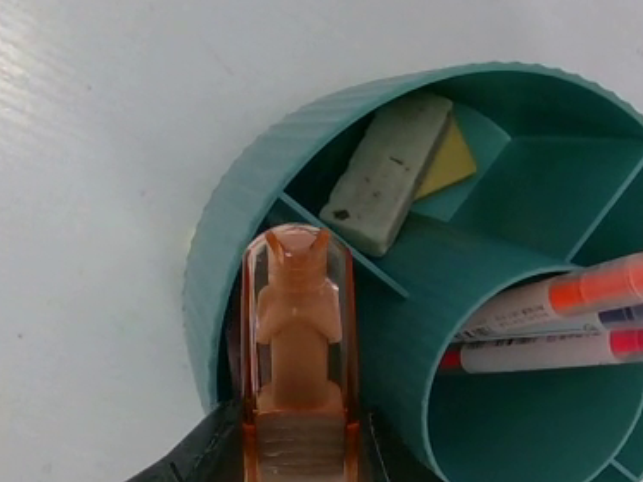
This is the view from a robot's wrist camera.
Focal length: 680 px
[request] How far forward along the approach axis does the round teal plastic organiser cup at column 576, row 183 sit relative to the gripper's fingertips?
(1) 1.2 cm (2) 2.2 cm (3) 4.1 cm (4) 7.6 cm
[reply] 4
[request] Is the target, the round teal plastic organiser cup at column 576, row 183, left or right of where the fingers are?
(1) right (2) left
[reply] 1
